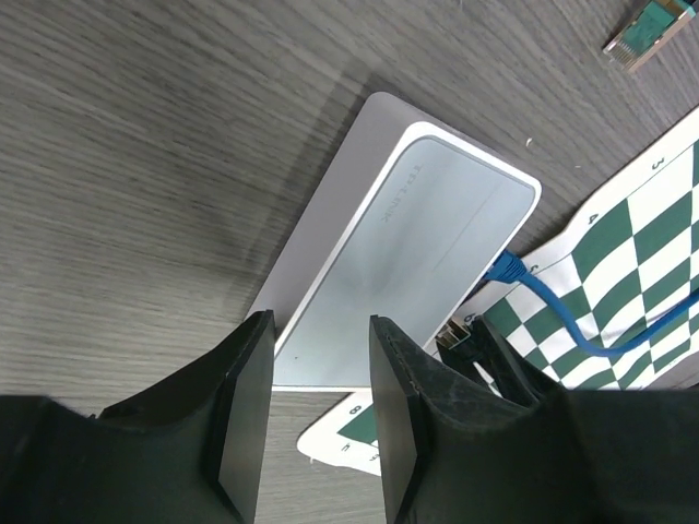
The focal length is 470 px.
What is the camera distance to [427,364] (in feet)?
0.323

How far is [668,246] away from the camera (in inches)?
11.13

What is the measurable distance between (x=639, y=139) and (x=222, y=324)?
0.189 meters

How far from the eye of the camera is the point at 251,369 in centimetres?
10.0

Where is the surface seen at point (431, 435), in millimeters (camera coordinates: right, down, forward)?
(10, 21, 59)

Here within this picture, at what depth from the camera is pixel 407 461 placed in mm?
75

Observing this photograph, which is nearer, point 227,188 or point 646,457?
point 646,457

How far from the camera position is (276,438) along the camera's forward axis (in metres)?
0.229

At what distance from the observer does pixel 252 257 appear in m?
0.153

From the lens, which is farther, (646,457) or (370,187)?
(370,187)

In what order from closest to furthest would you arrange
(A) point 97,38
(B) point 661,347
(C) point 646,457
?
(C) point 646,457
(A) point 97,38
(B) point 661,347

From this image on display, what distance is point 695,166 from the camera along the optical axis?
0.783ft

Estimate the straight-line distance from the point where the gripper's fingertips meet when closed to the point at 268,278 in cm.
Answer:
2.4

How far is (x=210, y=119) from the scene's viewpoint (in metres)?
0.119

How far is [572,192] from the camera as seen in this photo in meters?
0.209

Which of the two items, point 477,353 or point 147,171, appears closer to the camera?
point 147,171

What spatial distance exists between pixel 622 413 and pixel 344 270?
0.106 m

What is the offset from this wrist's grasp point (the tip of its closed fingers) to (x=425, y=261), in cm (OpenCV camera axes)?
(3.4, -1.9, 0.3)

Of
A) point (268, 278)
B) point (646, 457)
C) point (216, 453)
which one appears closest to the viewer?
point (646, 457)

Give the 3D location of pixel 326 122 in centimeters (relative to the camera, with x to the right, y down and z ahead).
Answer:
(-0.7, -4.0, 13.4)

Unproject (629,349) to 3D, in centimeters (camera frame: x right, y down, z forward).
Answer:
(20.2, 6.4, 34.7)

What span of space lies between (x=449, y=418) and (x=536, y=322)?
22.4cm

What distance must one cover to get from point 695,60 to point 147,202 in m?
0.210

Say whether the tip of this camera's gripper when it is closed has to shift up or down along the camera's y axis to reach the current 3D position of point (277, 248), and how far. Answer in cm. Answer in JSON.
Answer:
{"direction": "up", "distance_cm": 2.3}

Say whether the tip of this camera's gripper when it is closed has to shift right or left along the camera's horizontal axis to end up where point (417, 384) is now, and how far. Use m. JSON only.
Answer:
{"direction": "right", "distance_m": 0.022}

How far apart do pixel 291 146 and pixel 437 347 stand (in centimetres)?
12.3

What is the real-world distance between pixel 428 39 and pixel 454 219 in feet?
0.171
